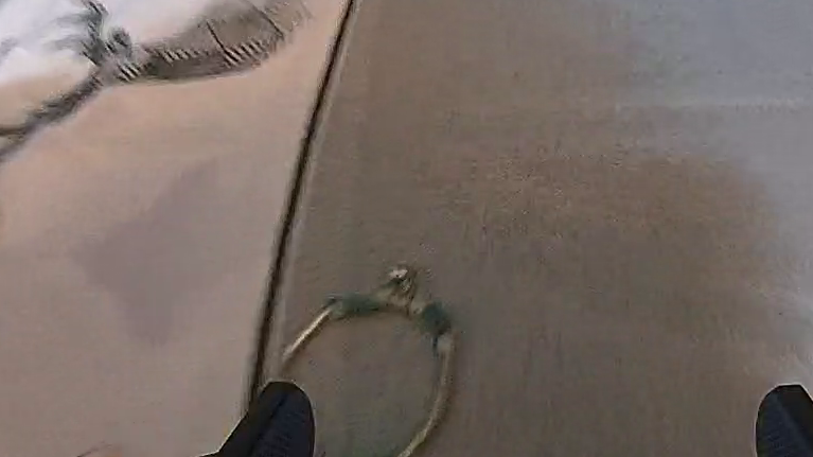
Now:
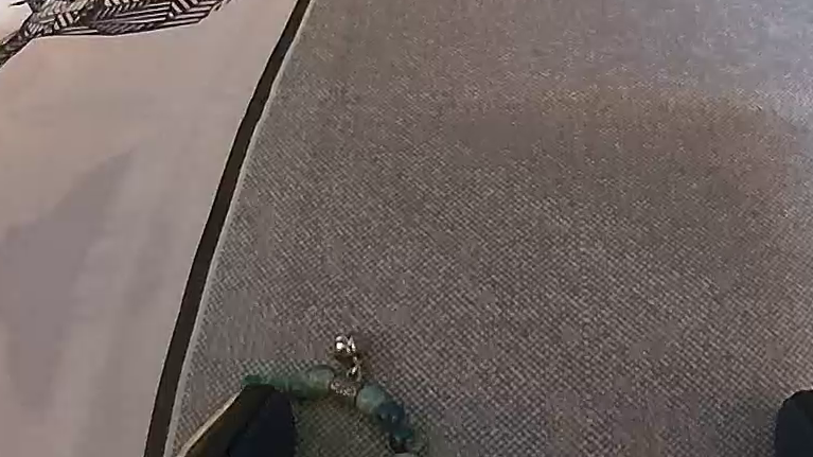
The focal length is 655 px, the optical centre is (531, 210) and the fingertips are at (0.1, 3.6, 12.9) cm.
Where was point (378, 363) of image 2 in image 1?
[422, 284]
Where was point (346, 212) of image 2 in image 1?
[387, 192]
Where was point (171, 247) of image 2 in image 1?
[257, 224]
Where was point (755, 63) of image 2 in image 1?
[697, 70]
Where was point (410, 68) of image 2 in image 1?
[423, 92]
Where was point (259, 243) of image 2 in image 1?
[327, 216]
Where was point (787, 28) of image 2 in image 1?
[723, 40]
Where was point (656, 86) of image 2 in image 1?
[613, 94]
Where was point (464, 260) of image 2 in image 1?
[477, 218]
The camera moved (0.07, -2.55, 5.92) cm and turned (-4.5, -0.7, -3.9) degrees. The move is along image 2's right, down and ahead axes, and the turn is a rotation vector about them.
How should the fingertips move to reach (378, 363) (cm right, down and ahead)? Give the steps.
Same point in image 1: (422, 284)
Lens distortion: small
Without the rotation = (422, 284) rotated by (4.5, 0.7, 3.9) degrees = (428, 225)
Parallax in y = 225 − 363 = -138 px
Pixels from centre = 225 − 210 = 15 px
Depth = (focal length × move down − pixels from centre × move ahead) / parallax = (655 × (-2.55) − 15 × 5.92) / (-138) = (-1670.25 − 88.8) / (-138) = -1759.05 / (-138) = 12.7 cm
Right of the camera ≈ -3.1 cm
Down from the camera ≈ 3.1 cm
Offset = (right, down, depth) − fingertips = (-3.1, 3.1, 12.7) − (0.1, 3.6, 12.9) = (-3.2, -0.5, -0.2) cm
Between the fingers? maybe
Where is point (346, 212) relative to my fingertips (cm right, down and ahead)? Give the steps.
Same point in image 1: (387, 192)
Lens distortion: small
Without the rotation = (387, 192) rotated by (4.5, 0.7, 3.9) degrees = (398, 131)
Parallax in y = 131 − 212 = -81 px
Pixels from centre = 131 − 210 = -79 px
Depth = (focal length × move down − pixels from centre × move ahead) / parallax = (655 × (-2.55) − (-79) × 5.92) / (-81) = (-1670.25 − (-467.68)) / (-81) = -1202.57 / (-81) = 14.8 cm
Right of the camera = (x − centre x) × depth / focal length = (346 − 531) × 14.8 / 655 = -4.2 cm
Down from the camera = (y − centre y) × depth / focal length = (212 − 210) × 14.8 / 655 = 0.0 cm
Offset = (right, down, depth) − fingertips = (-4.2, 0.0, 14.8) − (0.1, 3.6, 12.9) = (-4.3, -3.6, 1.9) cm
Between the fingers? no
